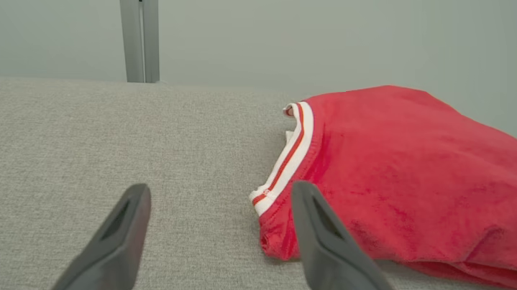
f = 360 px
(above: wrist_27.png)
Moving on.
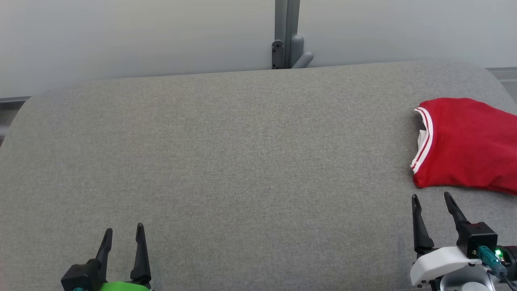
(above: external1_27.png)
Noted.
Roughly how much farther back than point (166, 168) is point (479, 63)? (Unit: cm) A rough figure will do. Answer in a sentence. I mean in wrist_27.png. The depth of point (479, 63) exceeds that of point (166, 168) by 58 cm.
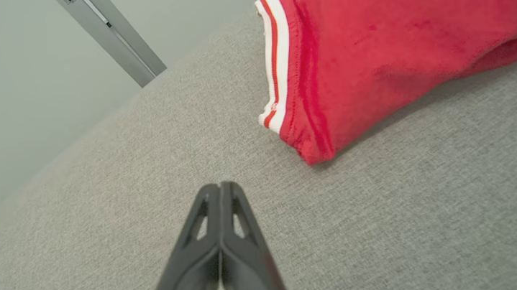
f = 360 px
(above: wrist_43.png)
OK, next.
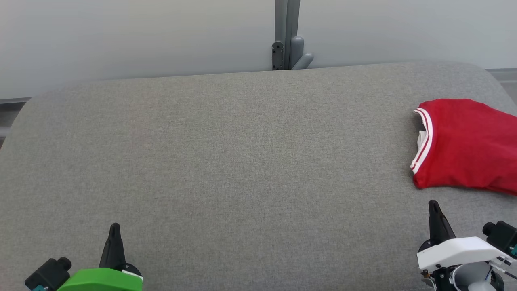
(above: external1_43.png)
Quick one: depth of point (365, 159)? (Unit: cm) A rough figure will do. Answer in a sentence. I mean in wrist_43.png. From where the picture was taken, point (365, 159) is about 20 cm away.
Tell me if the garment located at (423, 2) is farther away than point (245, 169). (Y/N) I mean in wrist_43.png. N
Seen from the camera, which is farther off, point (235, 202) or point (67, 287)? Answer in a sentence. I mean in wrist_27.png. Between point (67, 287) and point (235, 202), the one that lies farther from the camera is point (235, 202).
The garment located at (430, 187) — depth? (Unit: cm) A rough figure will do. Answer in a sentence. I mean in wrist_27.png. The garment located at (430, 187) sits 25 cm from the camera.
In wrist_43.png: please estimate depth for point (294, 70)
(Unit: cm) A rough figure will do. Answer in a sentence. The depth of point (294, 70) is 22 cm.
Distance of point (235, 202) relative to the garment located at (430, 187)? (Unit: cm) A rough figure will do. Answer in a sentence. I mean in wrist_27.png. From the garment located at (430, 187) to point (235, 202) it is 13 cm.
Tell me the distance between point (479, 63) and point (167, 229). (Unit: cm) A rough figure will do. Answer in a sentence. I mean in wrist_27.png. Between point (479, 63) and point (167, 229), the distance is 87 cm.
